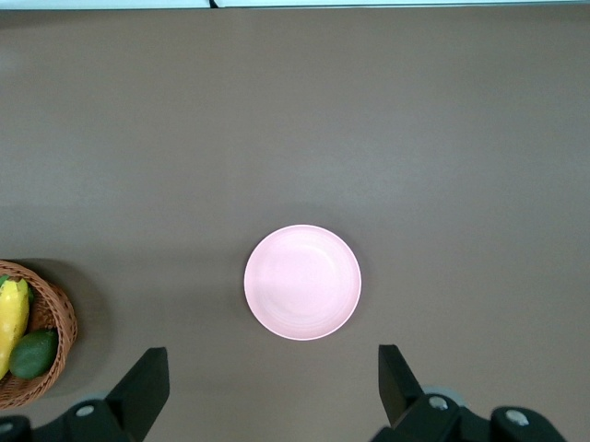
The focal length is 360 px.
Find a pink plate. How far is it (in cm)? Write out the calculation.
Location: (301, 278)
Opposite edges: (244, 282), (360, 282)
Size in the image = 360 - 244 = 116 px
Physical size ≈ 19.7 cm
Distance = focal length · physical size / size in the image = 360 · 19.7 / 116 = 61.1 cm
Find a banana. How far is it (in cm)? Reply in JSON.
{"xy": [13, 290], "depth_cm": 54.8}
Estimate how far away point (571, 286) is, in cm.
61.7
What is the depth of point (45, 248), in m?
0.630
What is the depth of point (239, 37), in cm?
61.2
